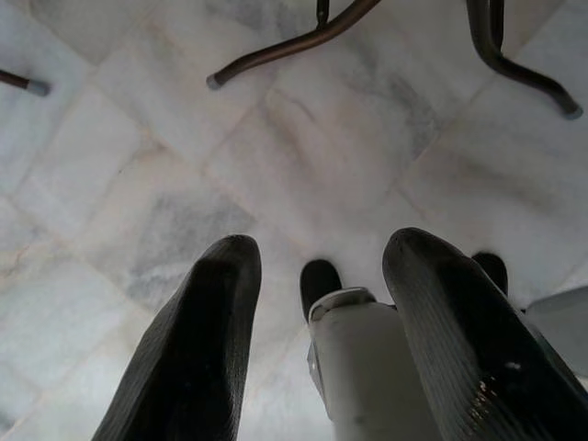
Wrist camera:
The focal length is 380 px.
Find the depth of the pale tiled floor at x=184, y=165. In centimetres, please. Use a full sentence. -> The estimated depth of the pale tiled floor at x=184, y=165 from the camera is 68.4cm.
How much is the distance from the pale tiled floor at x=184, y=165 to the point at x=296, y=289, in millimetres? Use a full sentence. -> Taking depth into account, the pale tiled floor at x=184, y=165 and the point at x=296, y=289 are 303mm apart.
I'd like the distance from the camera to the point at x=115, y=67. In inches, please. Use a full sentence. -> The point at x=115, y=67 is at a depth of 27.8in.
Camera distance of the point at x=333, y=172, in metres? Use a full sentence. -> The distance from the camera to the point at x=333, y=172 is 0.671m.
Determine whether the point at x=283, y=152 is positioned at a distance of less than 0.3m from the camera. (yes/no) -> no
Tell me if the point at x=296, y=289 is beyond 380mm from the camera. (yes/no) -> yes
